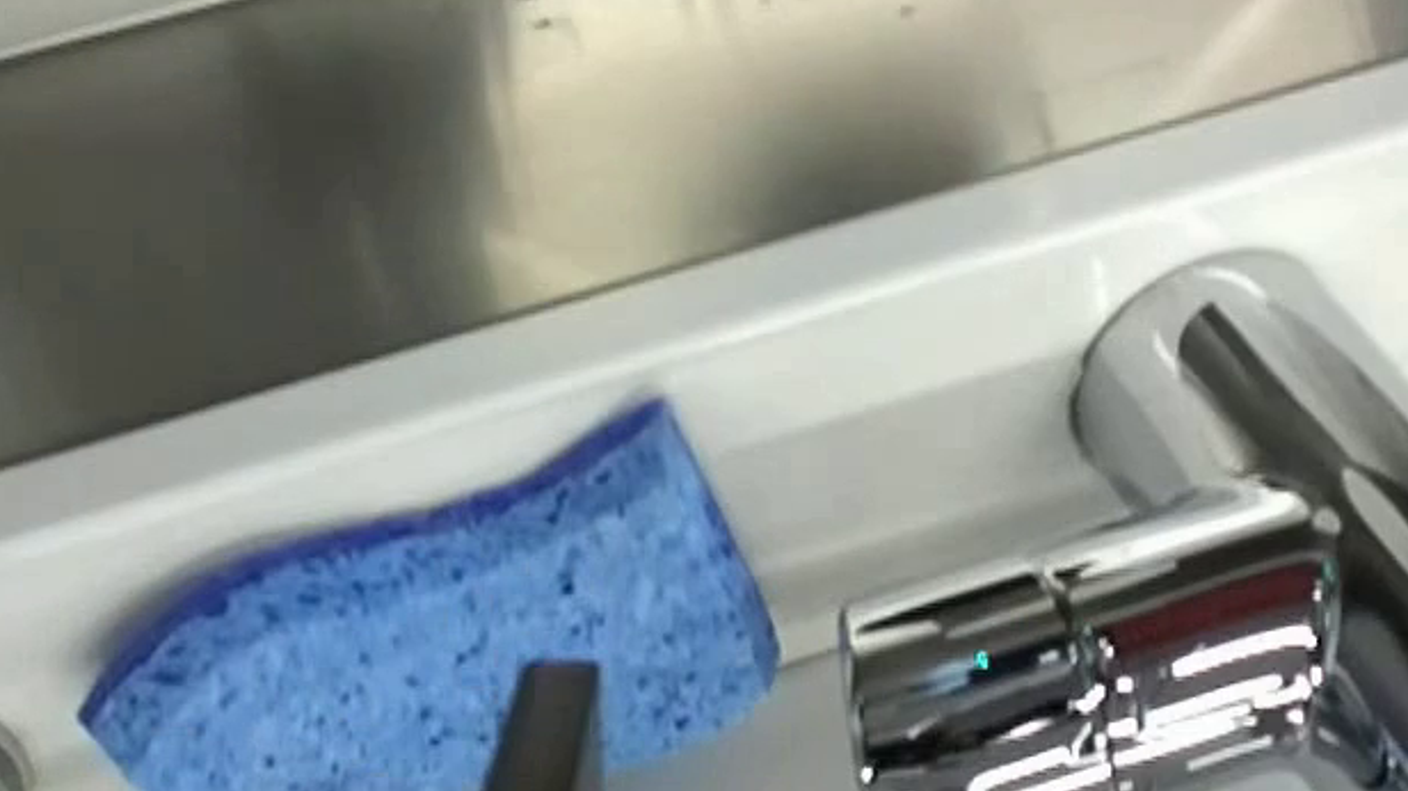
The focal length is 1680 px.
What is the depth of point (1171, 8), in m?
0.407
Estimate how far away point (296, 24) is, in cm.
39.6
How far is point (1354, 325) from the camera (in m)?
0.297
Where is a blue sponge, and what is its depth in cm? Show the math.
Position in the image: (296, 707)
Endpoints: (140, 787), (733, 540)
Size in the image = √((733 − 140)² + (787 − 540)²) = 642 px
Physical size ≈ 10.7 cm
Distance from the camera = focal length × physical size / size in the image = 1680 × 10.7 / 642 = 28.0 cm
